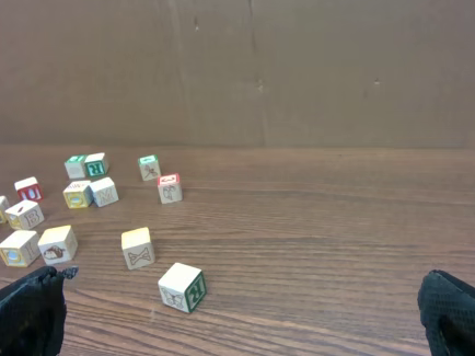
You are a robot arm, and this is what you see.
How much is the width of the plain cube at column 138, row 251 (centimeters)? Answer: 3.0 cm
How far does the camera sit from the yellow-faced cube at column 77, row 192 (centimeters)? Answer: 51.1 cm
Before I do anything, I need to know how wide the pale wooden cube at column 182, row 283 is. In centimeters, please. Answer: 4.3 cm
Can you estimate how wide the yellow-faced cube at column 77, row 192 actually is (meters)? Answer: 0.038 m
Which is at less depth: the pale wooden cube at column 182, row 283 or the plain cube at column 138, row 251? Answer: The pale wooden cube
